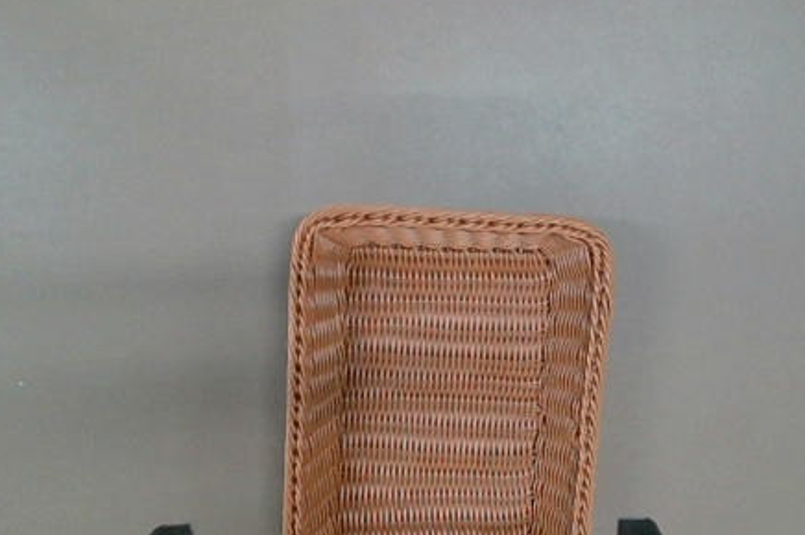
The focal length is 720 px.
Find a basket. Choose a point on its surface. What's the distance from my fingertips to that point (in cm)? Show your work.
Where the fingertips would meet: pixel (407, 534), depth: about 16.4 cm
Basket: pixel (447, 331), depth: about 60.3 cm
Forward = object depth - fingertip depth = 60.3 - 16.4 = 43.9 cm
Right of the fingertips: about 0.5 cm
Down from the fingertips: about -1.2 cm
Distance = sqrt(forward^2 + right^2 + down^2) = sqrt(43.9^2 + 0.5^2 + (-1.2)^2) = 43.9 cm
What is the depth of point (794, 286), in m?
0.613
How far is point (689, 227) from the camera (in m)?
0.604
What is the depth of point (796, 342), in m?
0.619
